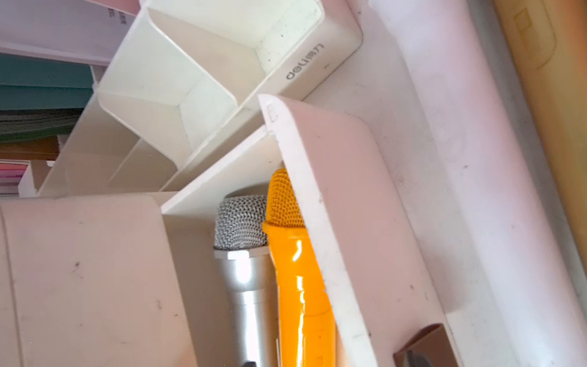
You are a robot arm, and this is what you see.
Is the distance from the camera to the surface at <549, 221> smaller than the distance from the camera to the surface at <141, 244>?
yes

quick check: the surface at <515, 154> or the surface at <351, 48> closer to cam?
surface at <515, 154>

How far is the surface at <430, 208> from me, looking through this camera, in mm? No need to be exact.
189

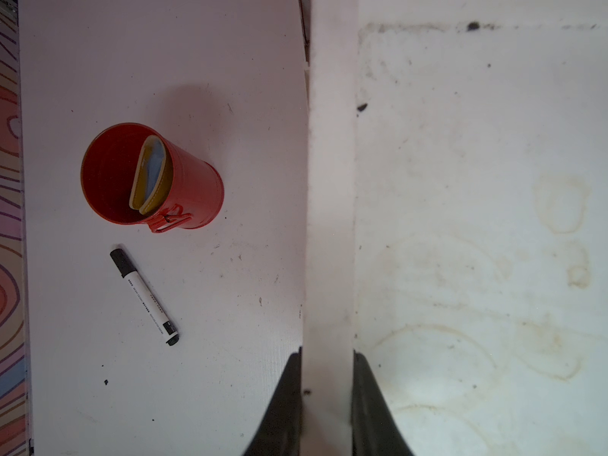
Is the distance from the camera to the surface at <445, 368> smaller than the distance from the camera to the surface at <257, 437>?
no

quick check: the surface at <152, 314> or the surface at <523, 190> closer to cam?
surface at <523, 190>

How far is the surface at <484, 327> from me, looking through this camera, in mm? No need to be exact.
98

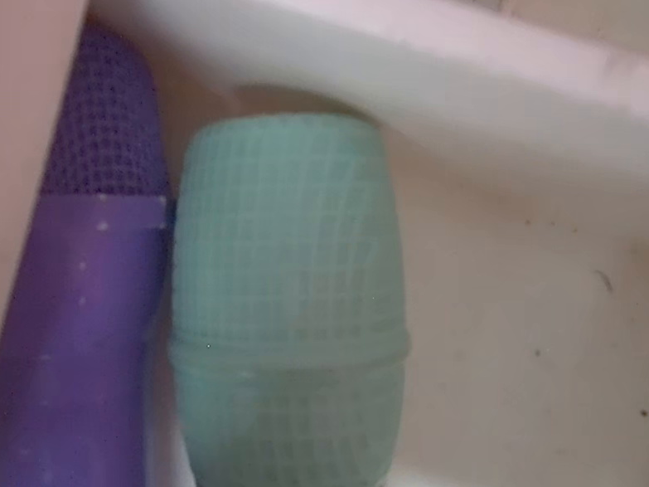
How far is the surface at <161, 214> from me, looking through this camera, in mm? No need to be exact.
107

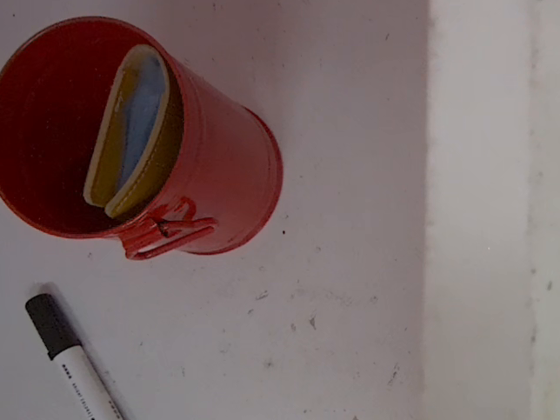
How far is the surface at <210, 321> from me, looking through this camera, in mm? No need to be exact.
389

